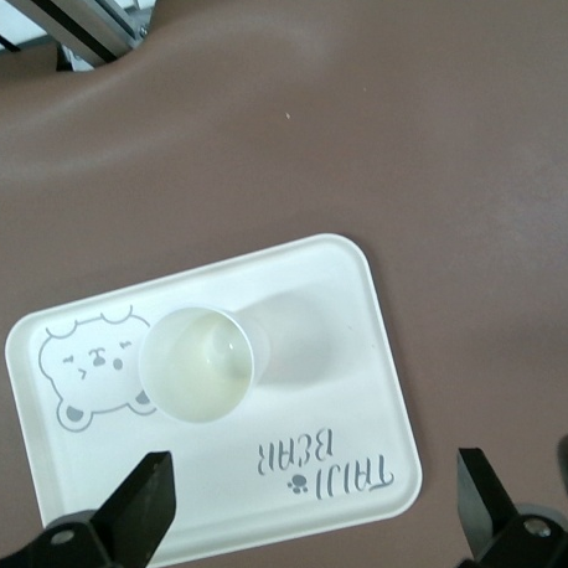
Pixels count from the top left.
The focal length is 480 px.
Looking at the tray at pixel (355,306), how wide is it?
Roughly 31.6 centimetres
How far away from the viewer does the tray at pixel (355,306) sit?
Roughly 37.7 centimetres
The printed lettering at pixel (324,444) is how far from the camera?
Roughly 37.7 centimetres
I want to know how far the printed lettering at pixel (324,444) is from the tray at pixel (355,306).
Roughly 11.1 centimetres
